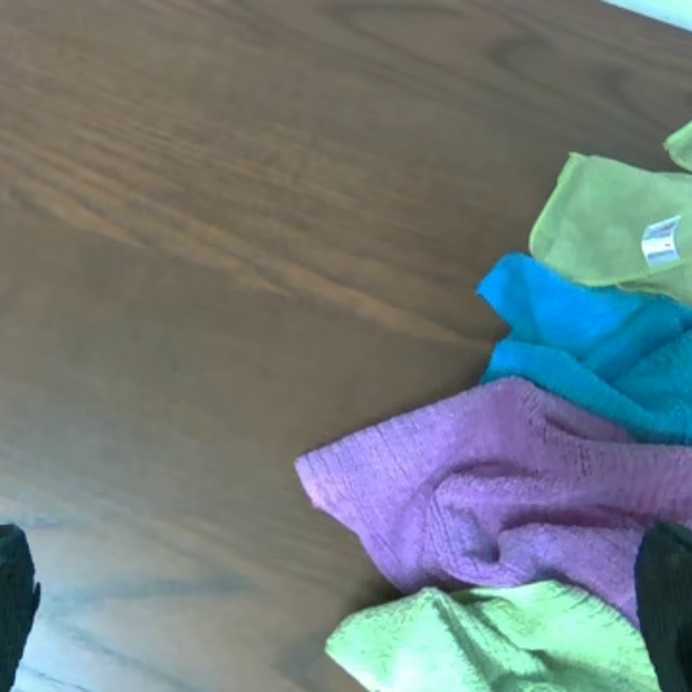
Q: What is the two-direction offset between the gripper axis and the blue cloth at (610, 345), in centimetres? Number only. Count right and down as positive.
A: [18.6, 10.0]
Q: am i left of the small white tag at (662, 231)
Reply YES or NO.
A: YES
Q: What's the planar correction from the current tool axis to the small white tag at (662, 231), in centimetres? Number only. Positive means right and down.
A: [22.3, 3.3]
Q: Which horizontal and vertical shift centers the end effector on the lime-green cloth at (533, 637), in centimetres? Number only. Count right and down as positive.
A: [10.9, 20.7]
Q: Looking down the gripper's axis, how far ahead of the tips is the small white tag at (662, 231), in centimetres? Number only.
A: 33.9
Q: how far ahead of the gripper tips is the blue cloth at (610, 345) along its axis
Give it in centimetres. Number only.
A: 30.2
